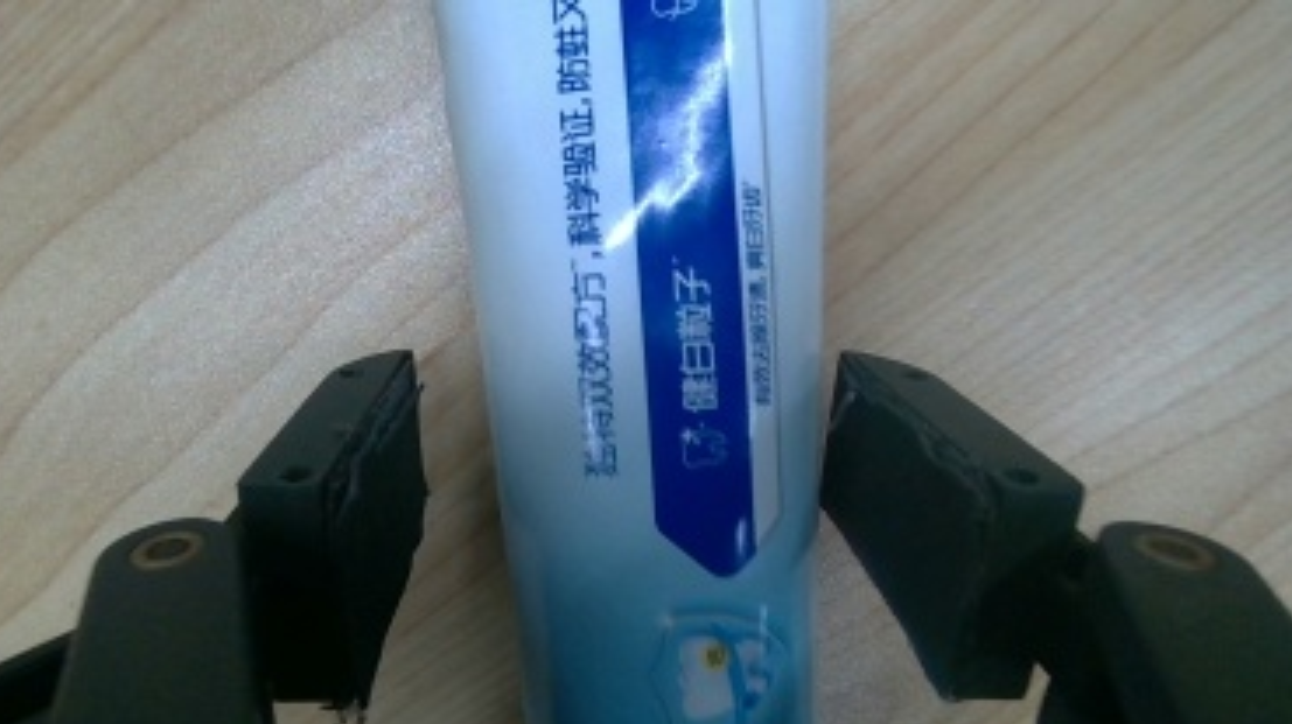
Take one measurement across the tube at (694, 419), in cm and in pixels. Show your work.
True size: about 3.7 cm
Endpoints: (491, 419), (824, 419)
Apparent size = 824 - 491 = 333 px
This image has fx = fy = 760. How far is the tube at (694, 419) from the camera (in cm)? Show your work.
Distance = focal length * true size / apparent size = 760 * 3.7 / 333 = 8.4 cm
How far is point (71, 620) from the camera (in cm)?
11.7
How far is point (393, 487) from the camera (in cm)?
8.5
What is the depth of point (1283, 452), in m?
0.115
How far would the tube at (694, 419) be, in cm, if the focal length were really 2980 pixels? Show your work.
Distance = focal length * true size / apparent size = 2980 * 3.7 / 333 = 33.1 cm
